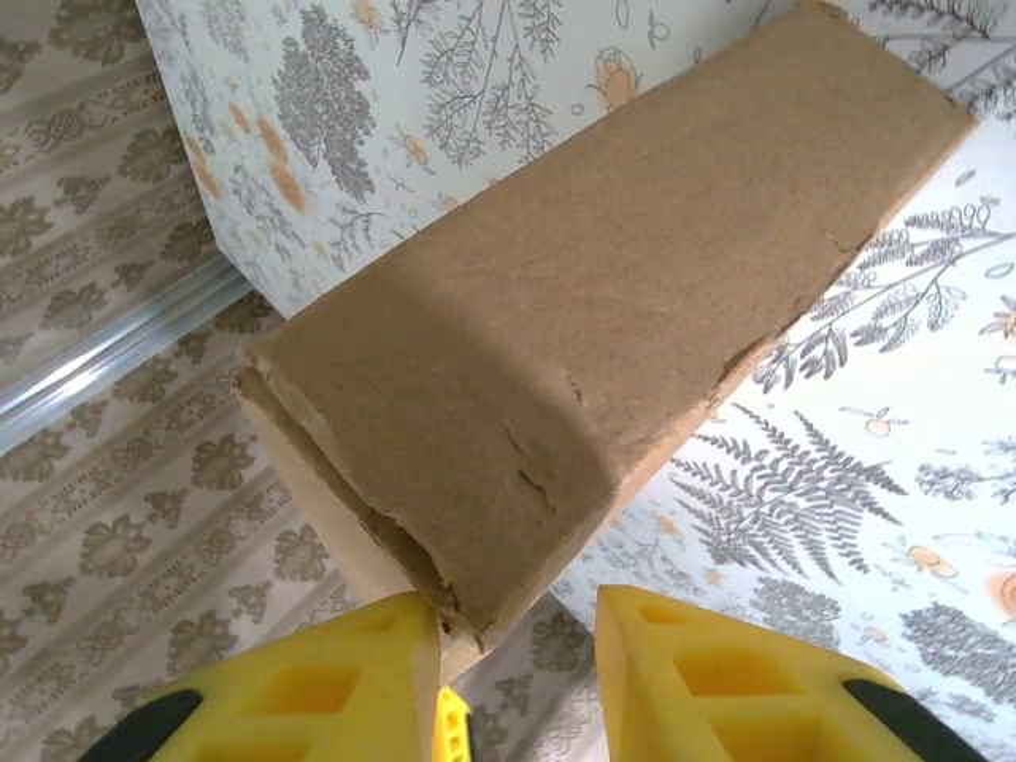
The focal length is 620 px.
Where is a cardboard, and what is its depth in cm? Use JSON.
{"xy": [464, 408], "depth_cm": 9.1}
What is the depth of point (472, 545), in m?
0.08
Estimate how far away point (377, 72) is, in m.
0.29
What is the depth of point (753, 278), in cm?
11.0
